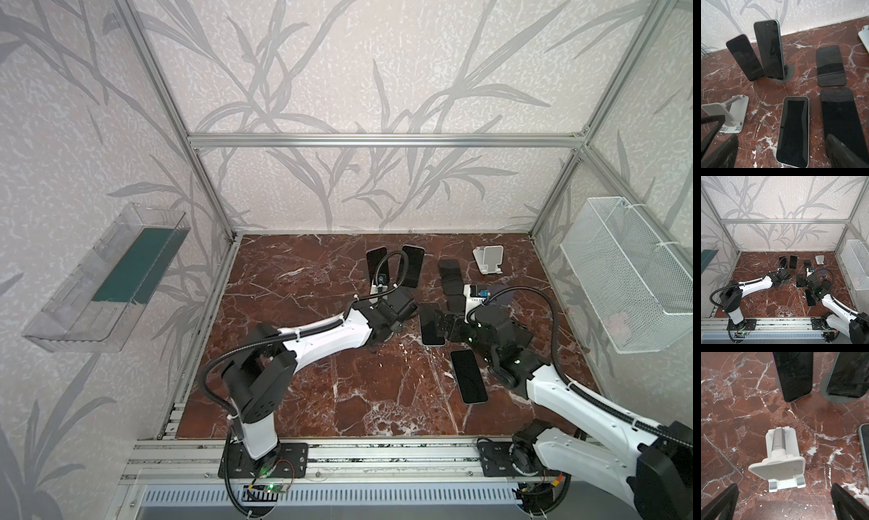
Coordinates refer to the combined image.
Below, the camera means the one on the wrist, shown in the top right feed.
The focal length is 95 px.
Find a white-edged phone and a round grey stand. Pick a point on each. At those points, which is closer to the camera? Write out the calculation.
White-edged phone: pixel (793, 129), depth ≈ 22.8 cm
Round grey stand: pixel (789, 72), depth ≈ 33.3 cm
Depths: 22.8 < 33.3
Closer to the camera: white-edged phone
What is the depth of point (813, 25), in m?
0.45
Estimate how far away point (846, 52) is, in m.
0.30
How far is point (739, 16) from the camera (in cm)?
47.8
